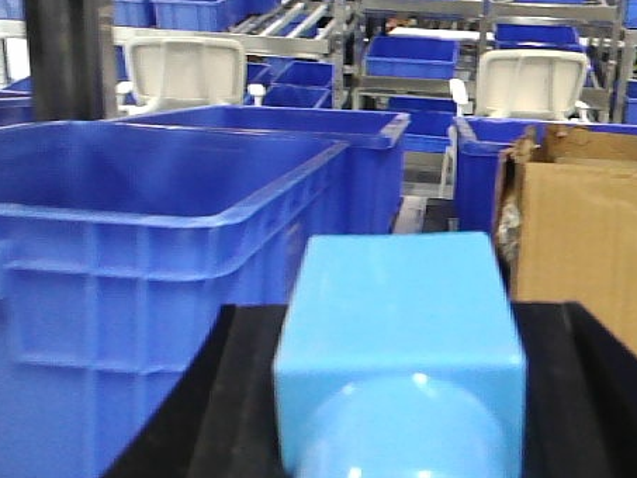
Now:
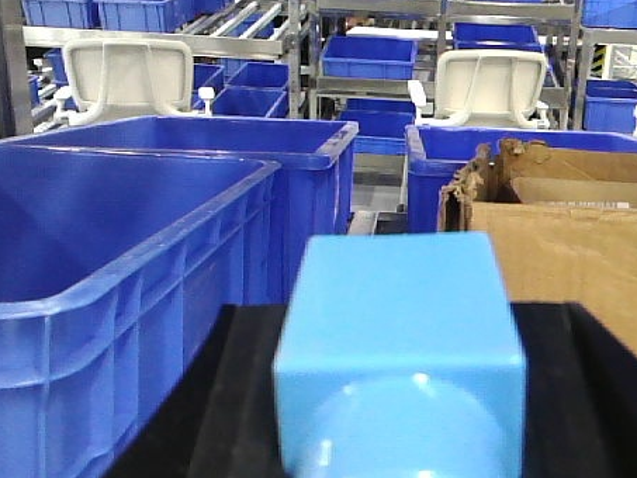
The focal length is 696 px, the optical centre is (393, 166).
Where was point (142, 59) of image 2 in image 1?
[198, 56]
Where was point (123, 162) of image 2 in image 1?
[213, 139]
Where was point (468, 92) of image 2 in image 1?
[509, 90]
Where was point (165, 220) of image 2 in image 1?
[247, 191]
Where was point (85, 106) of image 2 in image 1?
[144, 100]
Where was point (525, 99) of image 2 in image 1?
[565, 98]
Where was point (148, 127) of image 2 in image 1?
[217, 115]
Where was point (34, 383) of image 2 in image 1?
[204, 278]
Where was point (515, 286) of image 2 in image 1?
[563, 231]
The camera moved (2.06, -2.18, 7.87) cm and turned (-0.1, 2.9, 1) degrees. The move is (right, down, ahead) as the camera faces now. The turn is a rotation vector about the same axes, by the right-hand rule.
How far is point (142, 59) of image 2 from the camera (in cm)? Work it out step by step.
Same point in image 1: (198, 56)
Lens distortion: small
With the camera's turn undone = (198, 56) rotated by (0.1, -2.9, -1) degrees = (157, 57)
Disparity in x = 157 - 142 = 15 px
Pixels from centre = 157 - 393 = -236 px
Depth = (focal length * move right - pixels from centre * move ahead) / disparity = (696 * 2.06 - (-236) * 7.87) / 15 = (1433.76 - (-1857.32)) / 15 = 3291.08 / 15 = 219.4 cm
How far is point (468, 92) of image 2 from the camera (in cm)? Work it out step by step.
Same point in image 1: (509, 90)
Lens distortion: small
With the camera's turn undone = (509, 90) rotated by (0.1, -2.9, -1) degrees = (472, 88)
Disparity in x = 472 - 468 = 4 px, too small to triangulate
Depth ≈ 230.3 cm
